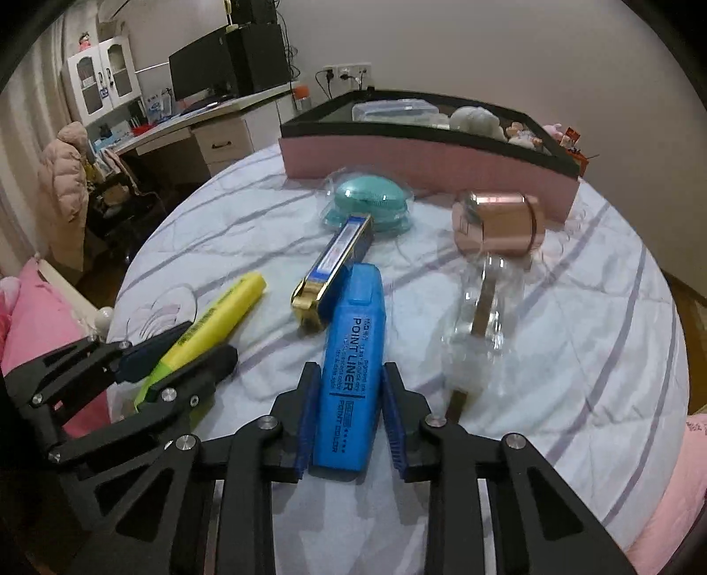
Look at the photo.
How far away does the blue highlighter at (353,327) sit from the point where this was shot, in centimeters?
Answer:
11.7 cm
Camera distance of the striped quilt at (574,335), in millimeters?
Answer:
114 mm
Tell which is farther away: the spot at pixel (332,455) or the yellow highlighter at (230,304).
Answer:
the yellow highlighter at (230,304)
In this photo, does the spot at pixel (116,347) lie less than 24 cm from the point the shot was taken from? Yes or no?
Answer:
yes
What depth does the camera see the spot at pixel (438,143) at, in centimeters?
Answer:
18.1 cm
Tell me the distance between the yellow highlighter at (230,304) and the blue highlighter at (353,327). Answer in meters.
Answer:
0.067 m
